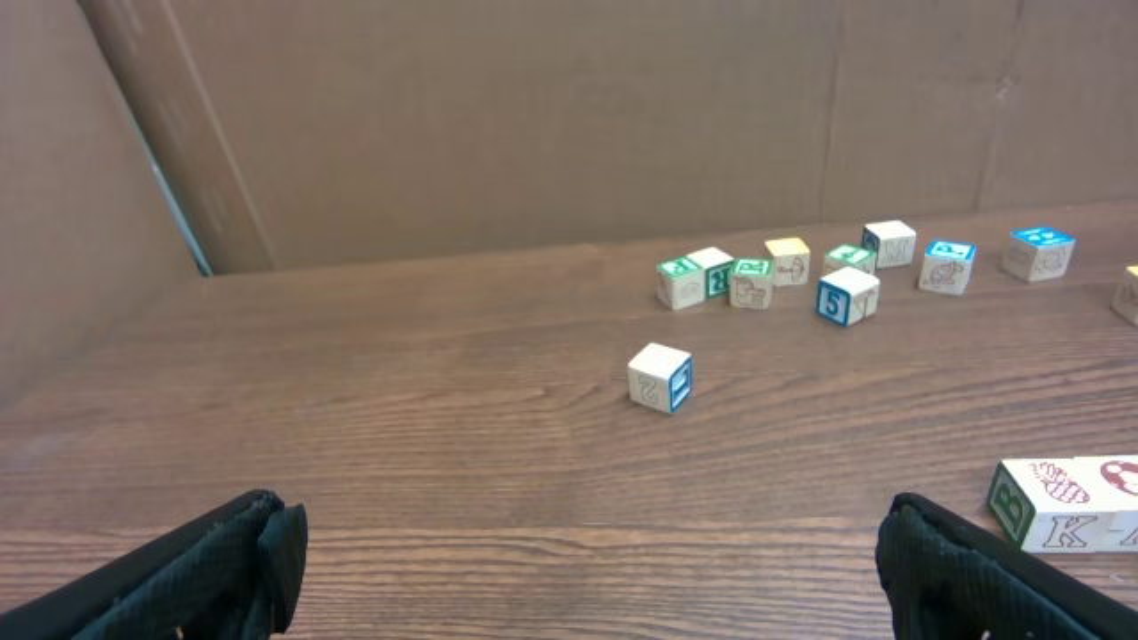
1. Is a rightward sweep from the image centre the one that risks meeting the football cube near <847, 287>?
yes
2. To drag the white cube near <662, 374> away from the football cube near <847, 287>, should I pull it rightward in the picture?
no
